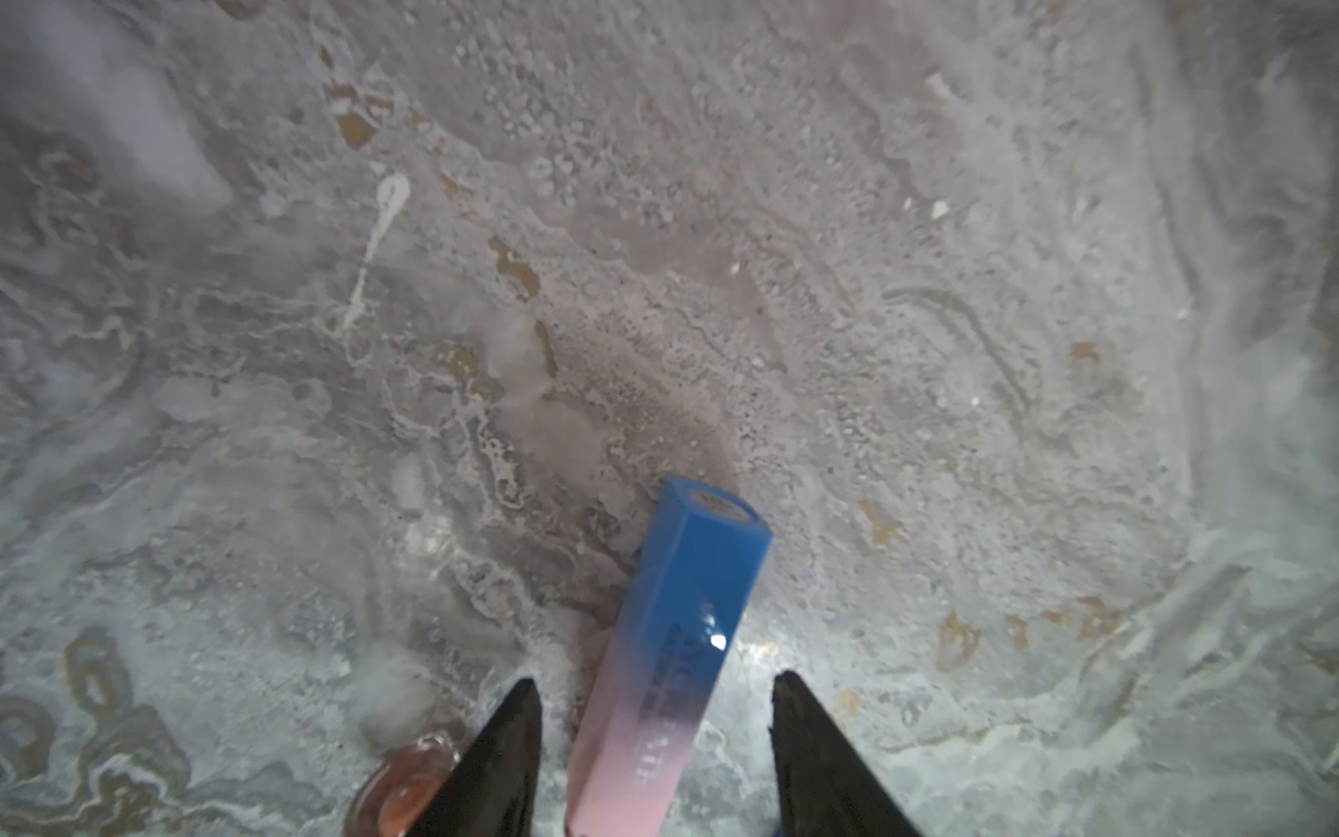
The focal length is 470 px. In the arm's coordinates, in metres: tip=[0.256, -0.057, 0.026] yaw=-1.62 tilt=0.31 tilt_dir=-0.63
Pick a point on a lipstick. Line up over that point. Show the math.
Lipstick: pixel (688, 593)
Going straight down, the gripper lands at: (657, 694)
Offset right in the picture ≈ 0.005 m
Offset up in the picture ≈ 0.024 m
Picture right, in the arm's axes = (cos(yaw), sin(yaw)) = (cos(-1.62), sin(-1.62)) = (-0.049, -0.999)
Picture up, in the arm's axes = (-sin(yaw), cos(yaw)) = (0.999, -0.049)
Move = offset right × picture right + offset up × picture up = 0.005 × (-0.049, -0.999) + 0.024 × (0.999, -0.049) = (0.024, -0.006) m
New position = tip + move = (0.256, -0.057) + (0.024, -0.006) = (0.280, -0.063) m
Distance to move = √(0.024² + (-0.006)²) = 0.025 m
Lined up before moving (within 0.02 m)? 0.025 ≥ 0.02, so no
